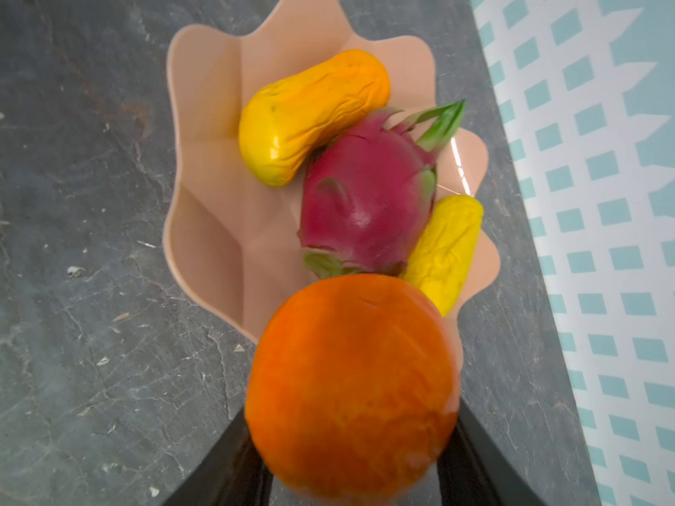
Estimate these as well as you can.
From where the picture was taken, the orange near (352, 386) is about 6.7 centimetres away.
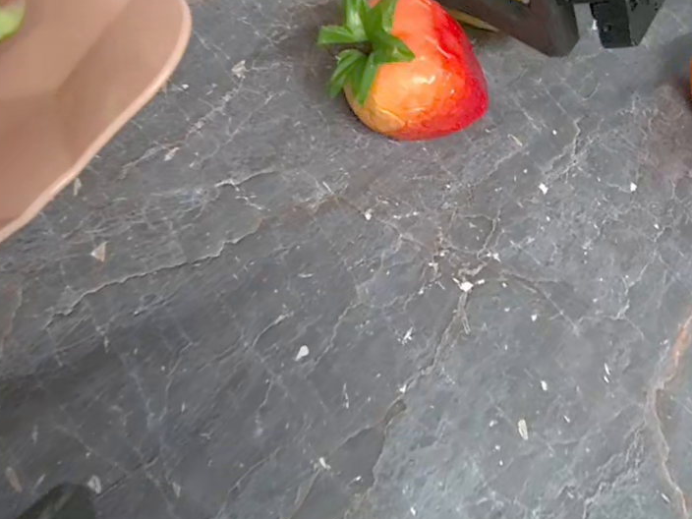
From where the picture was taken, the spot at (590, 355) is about 27.6 centimetres away.
